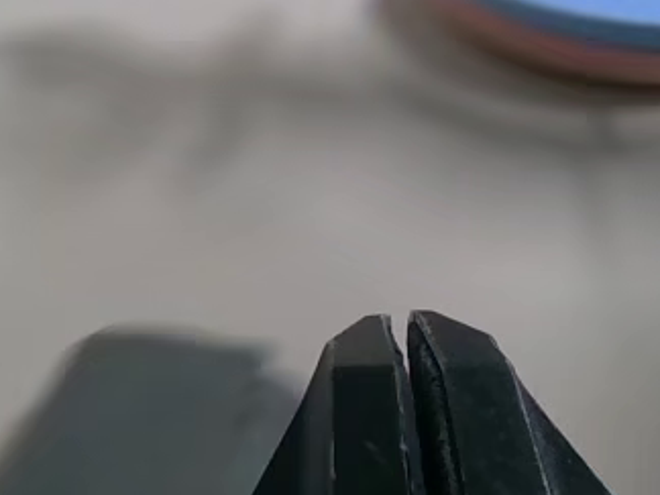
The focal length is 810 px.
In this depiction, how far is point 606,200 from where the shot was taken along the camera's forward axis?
0.947 ft

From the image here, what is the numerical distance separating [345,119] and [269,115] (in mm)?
29

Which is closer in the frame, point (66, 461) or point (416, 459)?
point (416, 459)

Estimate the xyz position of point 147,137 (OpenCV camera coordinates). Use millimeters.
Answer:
(-67, -40, 298)

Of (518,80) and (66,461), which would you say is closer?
(66,461)

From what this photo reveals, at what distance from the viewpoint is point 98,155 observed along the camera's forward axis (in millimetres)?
288

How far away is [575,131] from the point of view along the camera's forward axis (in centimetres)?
32.3

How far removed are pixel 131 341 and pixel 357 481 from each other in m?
0.16

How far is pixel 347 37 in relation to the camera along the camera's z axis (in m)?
0.37

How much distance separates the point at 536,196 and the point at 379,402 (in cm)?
22.7

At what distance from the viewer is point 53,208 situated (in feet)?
0.86

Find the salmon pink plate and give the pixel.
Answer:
(632, 60)

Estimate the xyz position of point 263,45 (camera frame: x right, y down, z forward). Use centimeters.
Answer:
(-2.9, -8.9, 35.9)

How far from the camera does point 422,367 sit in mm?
78

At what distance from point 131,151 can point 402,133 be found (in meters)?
0.10

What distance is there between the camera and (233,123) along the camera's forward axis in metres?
0.31

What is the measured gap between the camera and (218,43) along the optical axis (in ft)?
1.17

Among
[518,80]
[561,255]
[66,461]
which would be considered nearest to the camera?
[66,461]
